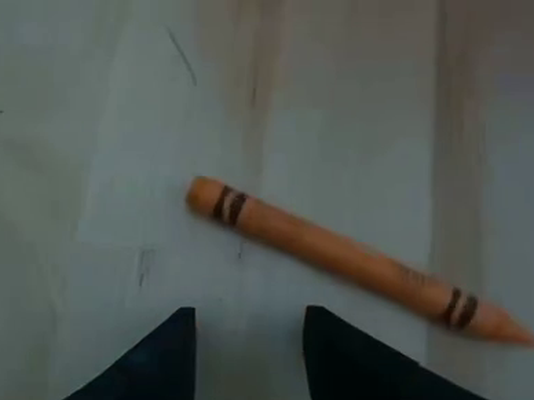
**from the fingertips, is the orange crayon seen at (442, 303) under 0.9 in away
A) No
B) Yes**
A) No

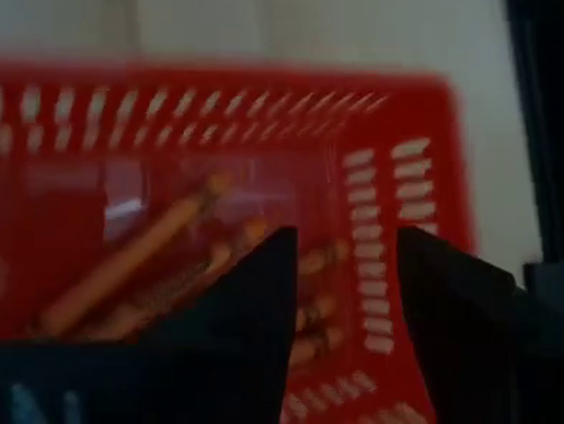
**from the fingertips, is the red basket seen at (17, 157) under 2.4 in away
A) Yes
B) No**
B) No

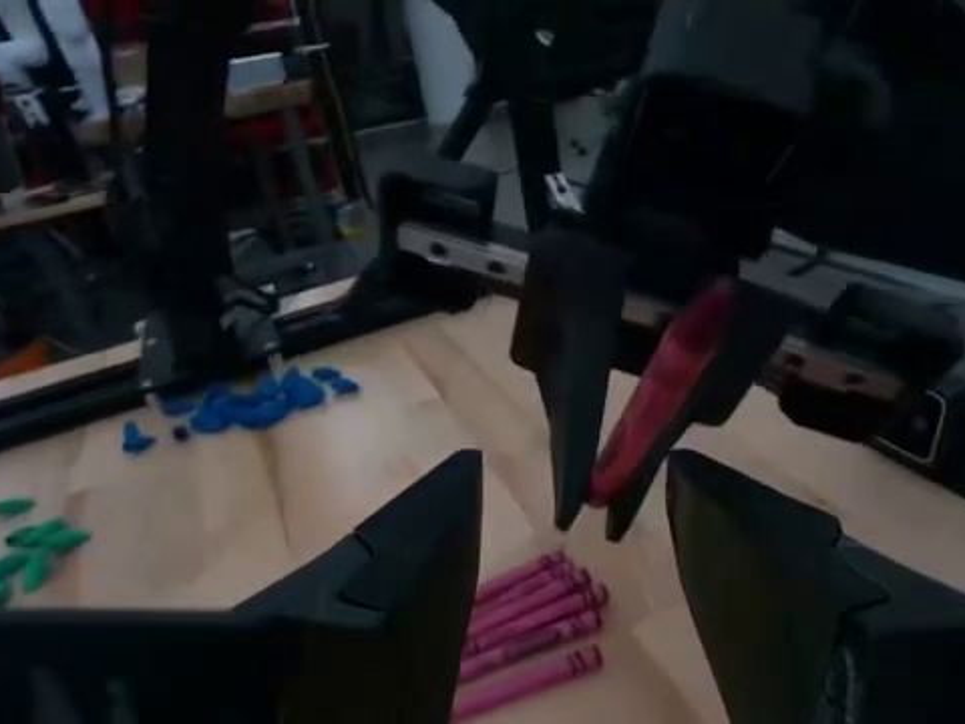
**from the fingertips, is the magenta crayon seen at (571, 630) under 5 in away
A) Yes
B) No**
B) No

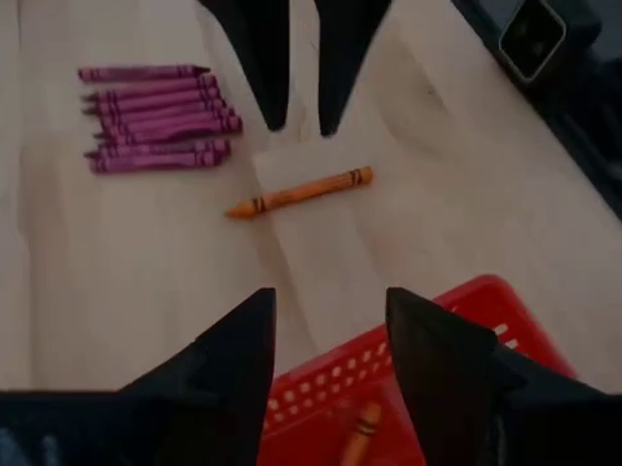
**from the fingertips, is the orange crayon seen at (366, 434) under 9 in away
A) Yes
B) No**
A) Yes

